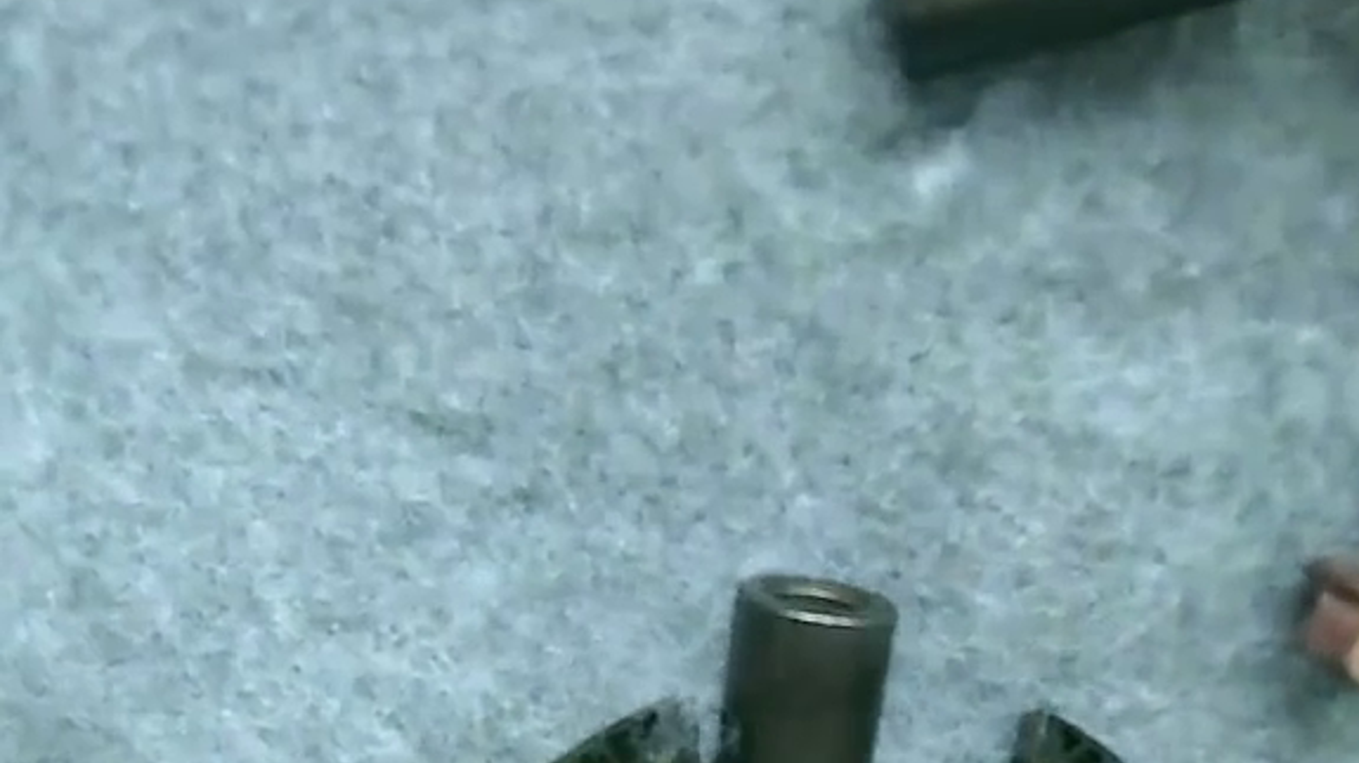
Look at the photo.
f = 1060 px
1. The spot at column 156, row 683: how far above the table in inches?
~0.0 in.
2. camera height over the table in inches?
~4.7 in.
